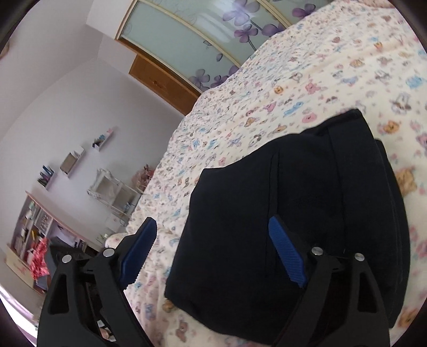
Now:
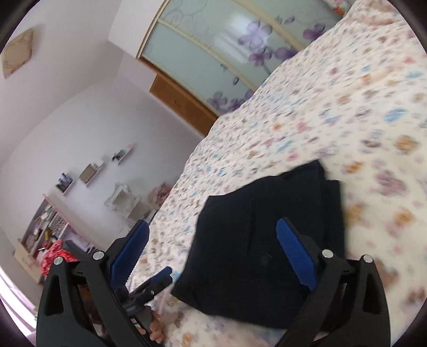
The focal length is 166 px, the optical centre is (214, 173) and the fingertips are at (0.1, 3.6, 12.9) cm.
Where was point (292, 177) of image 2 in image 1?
[326, 132]
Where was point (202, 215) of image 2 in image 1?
[195, 194]
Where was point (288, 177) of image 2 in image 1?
[321, 132]
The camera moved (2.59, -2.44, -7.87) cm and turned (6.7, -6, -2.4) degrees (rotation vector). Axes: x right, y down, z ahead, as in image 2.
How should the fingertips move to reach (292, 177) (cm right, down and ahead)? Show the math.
Same point in image 1: (326, 132)
Lens distortion: too large to triangulate
Depth ~ 22.2 cm
Right of the camera ~ 11.3 cm
Down from the camera ~ 0.5 cm
Offset = (right, down, depth) - fingertips = (11.3, 0.5, 22.2) - (0.1, 3.6, 12.9) = (11.2, -3.1, 9.3) cm
Would closing now pinch that exact spot? no
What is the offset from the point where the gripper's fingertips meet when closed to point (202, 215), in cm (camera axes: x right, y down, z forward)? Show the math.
Same point in image 1: (195, 194)
Lens distortion: small
With the camera's turn undone = (195, 194) rotated by (-6.7, 6, 2.4) degrees = (211, 213)
Disparity in x = 211 - 202 = 9 px, too small to triangulate
Depth ~ 36.4 cm
Right of the camera ~ -2.8 cm
Down from the camera ~ 9.4 cm
Offset = (right, down, depth) - fingertips = (-2.8, 9.4, 36.4) - (0.1, 3.6, 12.9) = (-2.9, 5.8, 23.5) cm
Would closing now pinch that exact spot? no
